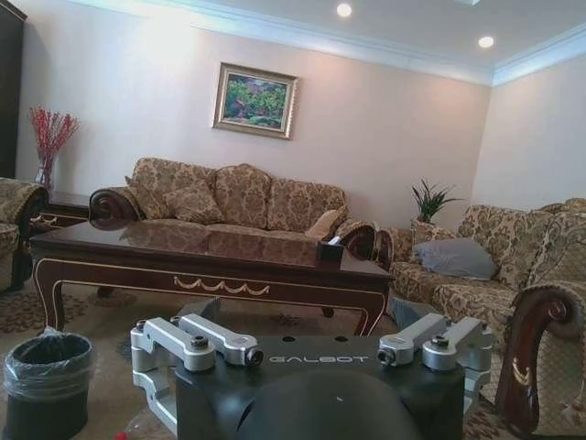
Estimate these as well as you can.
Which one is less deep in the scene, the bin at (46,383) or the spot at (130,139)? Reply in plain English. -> The bin at (46,383), it seems.
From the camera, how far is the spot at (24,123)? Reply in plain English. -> 3.40 meters.
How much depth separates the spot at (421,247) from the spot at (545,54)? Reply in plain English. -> Around 0.98 meters deeper.
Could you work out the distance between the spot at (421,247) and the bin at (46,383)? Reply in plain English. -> About 2.13 meters apart.
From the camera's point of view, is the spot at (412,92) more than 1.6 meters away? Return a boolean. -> true
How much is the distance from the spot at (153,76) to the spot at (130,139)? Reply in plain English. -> roughly 0.66 meters
